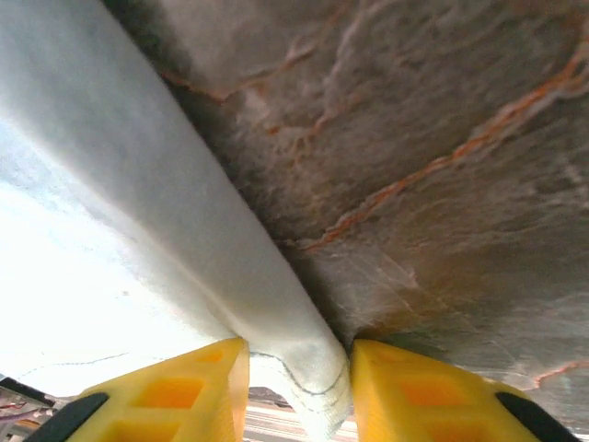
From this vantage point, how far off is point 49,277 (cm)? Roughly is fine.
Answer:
About 9 cm from the camera.
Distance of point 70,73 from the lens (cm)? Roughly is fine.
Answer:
That's 4 cm.
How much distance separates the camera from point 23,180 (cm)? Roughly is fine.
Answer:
6 cm or so.
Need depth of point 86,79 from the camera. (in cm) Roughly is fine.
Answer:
Roughly 4 cm.
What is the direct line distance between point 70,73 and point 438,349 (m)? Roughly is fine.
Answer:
I get 0.09 m.
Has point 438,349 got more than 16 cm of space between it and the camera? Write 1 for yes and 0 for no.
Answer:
0
